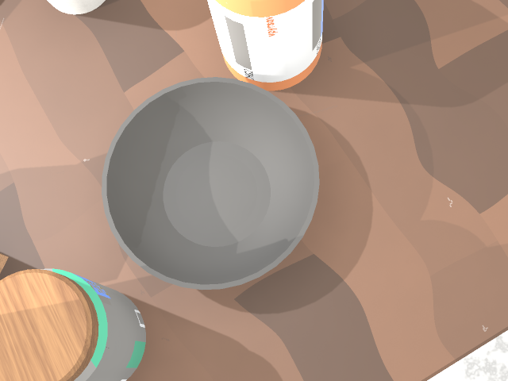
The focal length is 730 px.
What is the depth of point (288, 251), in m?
0.420
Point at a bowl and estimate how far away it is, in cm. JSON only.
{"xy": [210, 183], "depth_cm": 46.9}
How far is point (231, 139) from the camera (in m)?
0.473
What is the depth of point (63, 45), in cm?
50.4
